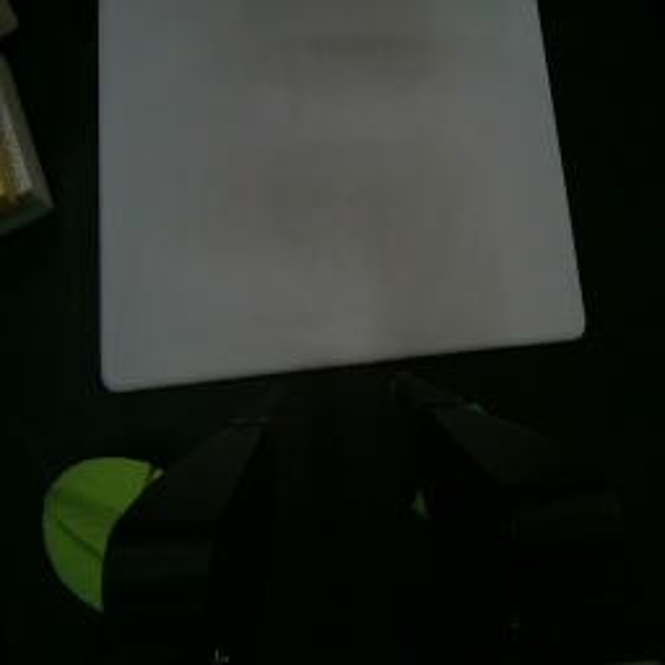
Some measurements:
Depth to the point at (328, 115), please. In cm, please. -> About 22.8 cm
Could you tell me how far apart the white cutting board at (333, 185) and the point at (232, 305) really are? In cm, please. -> About 7.5 cm
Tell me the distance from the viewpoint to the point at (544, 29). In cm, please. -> About 25.9 cm
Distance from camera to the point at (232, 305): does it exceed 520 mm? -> No
